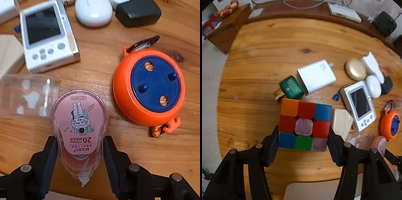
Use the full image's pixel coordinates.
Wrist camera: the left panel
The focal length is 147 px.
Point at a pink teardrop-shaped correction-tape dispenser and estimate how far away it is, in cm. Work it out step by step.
Position in the image: (79, 127)
Edge pixels: (58, 143), (105, 131)
Apparent span = √((105 - 58)² + (143 - 131)²) = 49 px
Actual span ≈ 3.9 cm
Depth = focal length × actual span / apparent span = 147 × 3.9 / 49 = 11.7 cm
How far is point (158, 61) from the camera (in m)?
0.123
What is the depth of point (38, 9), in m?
0.151
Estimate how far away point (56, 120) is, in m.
0.115
